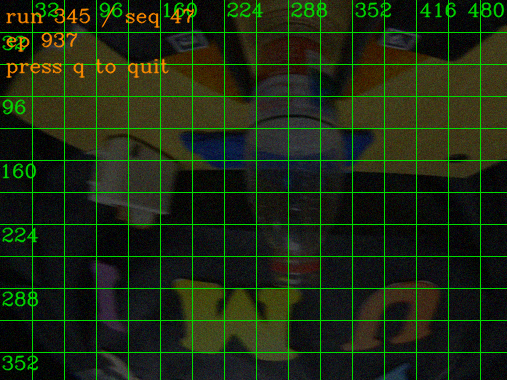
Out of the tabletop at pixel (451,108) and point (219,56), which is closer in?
Point (219,56)
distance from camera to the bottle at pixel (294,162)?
0.103 meters
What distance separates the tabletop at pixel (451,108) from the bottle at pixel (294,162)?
0.258 meters
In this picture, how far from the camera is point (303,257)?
0.107 meters
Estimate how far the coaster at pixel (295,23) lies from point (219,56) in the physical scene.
0.086 meters
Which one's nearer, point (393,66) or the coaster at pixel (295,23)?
Point (393,66)
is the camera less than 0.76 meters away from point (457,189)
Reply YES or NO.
YES
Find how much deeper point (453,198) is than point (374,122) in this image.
0.155 meters
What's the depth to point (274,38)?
0.120 meters
